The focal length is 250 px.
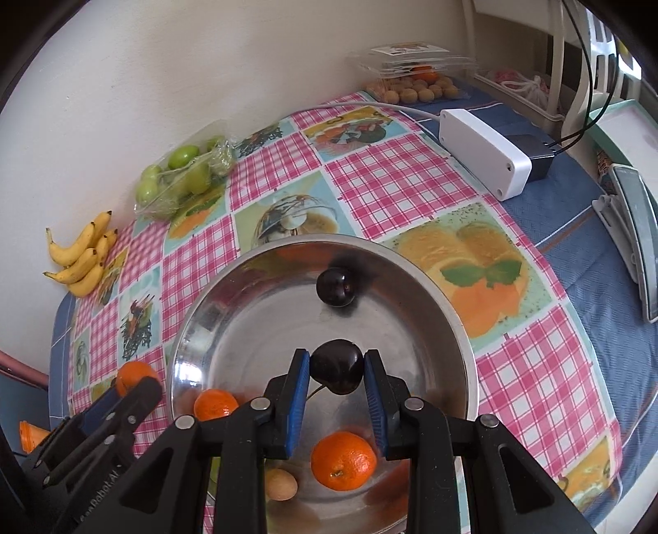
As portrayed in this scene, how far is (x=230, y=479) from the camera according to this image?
0.149 feet

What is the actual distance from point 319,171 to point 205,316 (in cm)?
19.5

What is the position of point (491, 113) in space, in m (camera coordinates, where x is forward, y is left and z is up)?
(0.251, -0.234, 0.262)

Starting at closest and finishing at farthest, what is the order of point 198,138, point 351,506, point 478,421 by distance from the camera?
point 478,421, point 351,506, point 198,138

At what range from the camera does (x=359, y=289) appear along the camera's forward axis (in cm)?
19.0

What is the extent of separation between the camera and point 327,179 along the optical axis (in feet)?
0.85

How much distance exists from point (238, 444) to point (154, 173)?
0.43m

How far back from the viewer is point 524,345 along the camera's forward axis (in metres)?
0.14

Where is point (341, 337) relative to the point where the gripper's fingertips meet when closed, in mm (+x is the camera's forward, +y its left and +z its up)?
(56, -4, 1)

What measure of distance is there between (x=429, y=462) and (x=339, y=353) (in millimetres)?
71

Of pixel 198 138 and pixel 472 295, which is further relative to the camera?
pixel 198 138

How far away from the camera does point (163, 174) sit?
28.6 centimetres

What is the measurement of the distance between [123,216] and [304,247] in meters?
0.48

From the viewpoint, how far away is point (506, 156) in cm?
15.7

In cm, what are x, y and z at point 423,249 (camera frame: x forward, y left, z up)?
(19.6, -7.4, 3.3)

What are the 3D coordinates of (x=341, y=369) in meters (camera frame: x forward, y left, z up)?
(0.115, -0.004, -0.037)

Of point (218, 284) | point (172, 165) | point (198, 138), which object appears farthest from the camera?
point (198, 138)

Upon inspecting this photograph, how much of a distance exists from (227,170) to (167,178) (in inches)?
3.88

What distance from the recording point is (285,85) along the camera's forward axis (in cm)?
31.6

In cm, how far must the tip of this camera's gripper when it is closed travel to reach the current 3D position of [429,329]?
6.6

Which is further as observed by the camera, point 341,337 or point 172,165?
point 172,165

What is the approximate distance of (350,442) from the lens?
0.13 metres

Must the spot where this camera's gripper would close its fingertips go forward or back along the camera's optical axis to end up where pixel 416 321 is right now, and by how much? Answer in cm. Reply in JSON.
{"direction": "forward", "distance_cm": 3.5}

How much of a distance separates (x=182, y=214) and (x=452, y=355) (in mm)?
386

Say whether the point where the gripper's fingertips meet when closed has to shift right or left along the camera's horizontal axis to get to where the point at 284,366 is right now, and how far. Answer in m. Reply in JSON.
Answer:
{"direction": "left", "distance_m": 0.039}

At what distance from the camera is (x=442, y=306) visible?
141 mm

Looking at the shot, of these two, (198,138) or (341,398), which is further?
(198,138)
